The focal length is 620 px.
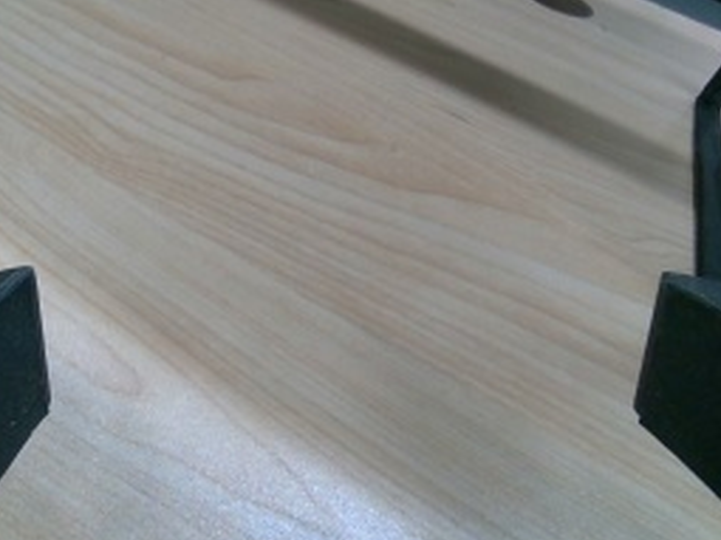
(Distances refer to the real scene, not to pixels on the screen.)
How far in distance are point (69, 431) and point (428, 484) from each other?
0.243 feet

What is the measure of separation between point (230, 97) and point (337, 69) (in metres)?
0.056

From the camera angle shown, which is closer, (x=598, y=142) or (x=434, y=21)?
(x=598, y=142)

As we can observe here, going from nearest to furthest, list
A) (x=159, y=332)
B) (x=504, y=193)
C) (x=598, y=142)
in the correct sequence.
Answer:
(x=159, y=332)
(x=504, y=193)
(x=598, y=142)

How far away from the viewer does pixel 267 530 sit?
115 mm

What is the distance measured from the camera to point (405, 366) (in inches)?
6.03

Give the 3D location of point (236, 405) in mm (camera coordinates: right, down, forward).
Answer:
(-27, 29, 130)

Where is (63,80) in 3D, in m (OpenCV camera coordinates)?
(-0.097, -0.062, 0.188)

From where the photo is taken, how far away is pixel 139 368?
0.128m

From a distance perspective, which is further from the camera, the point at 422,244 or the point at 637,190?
the point at 637,190

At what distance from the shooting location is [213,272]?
15.3cm

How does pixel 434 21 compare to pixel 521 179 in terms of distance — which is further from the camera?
pixel 434 21

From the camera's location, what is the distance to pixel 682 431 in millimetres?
89

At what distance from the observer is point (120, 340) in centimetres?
13.1

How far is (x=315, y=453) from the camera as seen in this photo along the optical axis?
5.08 inches

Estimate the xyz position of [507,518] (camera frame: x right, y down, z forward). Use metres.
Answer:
(0.030, 0.052, 0.134)

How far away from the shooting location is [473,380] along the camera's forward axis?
158mm

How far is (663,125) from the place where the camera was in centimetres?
30.7

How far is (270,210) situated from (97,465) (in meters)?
0.088

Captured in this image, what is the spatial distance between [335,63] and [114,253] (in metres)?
0.141

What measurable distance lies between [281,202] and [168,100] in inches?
2.26

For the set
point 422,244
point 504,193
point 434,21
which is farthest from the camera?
point 434,21

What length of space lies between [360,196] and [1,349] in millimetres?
134
